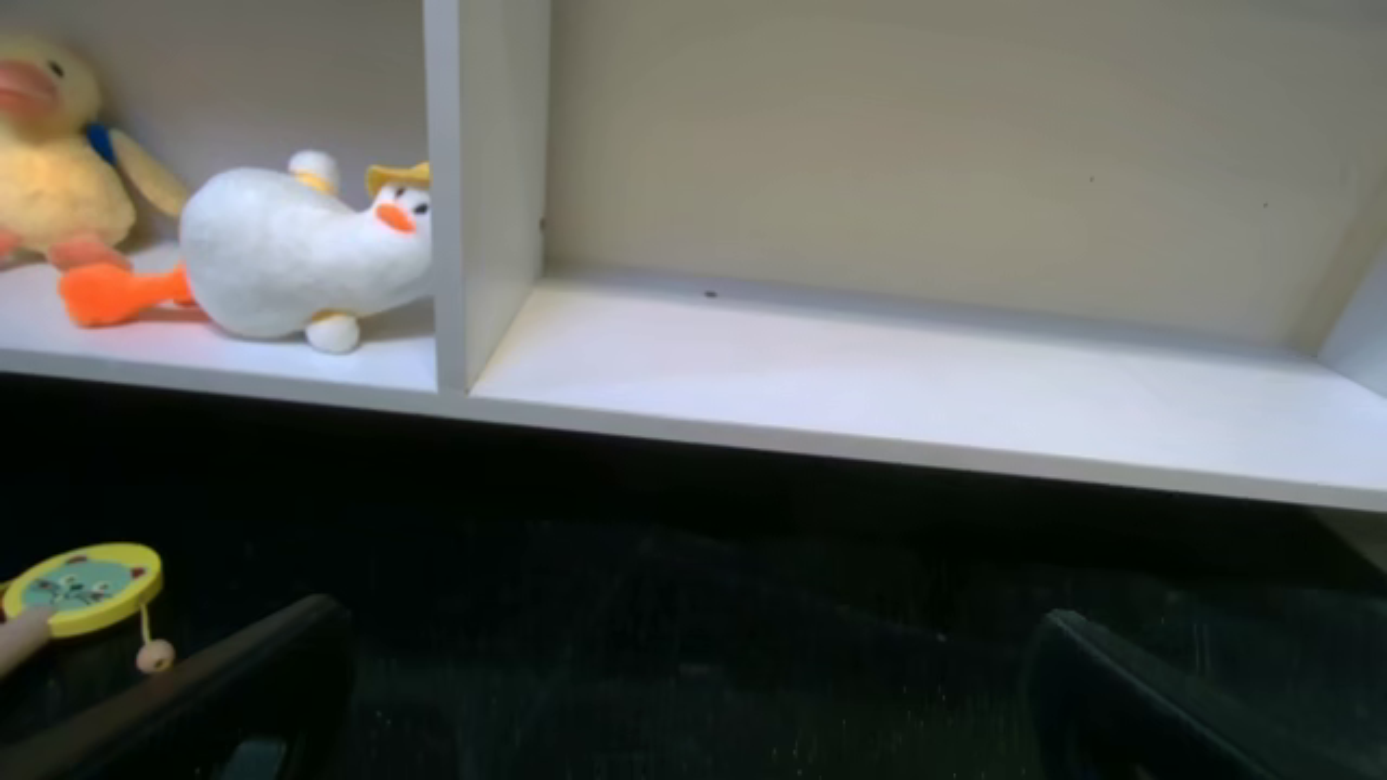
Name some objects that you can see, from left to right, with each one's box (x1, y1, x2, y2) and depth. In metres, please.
1. yellow plush duck: [0, 37, 189, 271]; 0.348 m
2. yellow rattle drum: [0, 544, 173, 678]; 0.281 m
3. white plush duck: [61, 152, 431, 353]; 0.299 m

